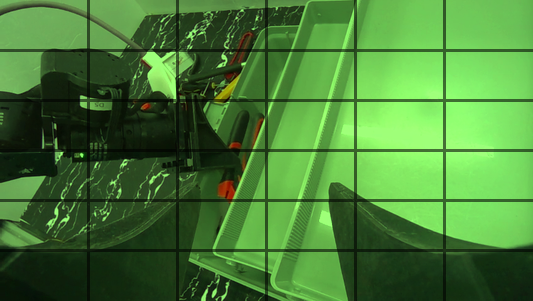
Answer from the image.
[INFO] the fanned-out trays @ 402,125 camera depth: 25.2 centimetres
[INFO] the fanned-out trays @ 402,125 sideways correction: Right 12.9 centimetres
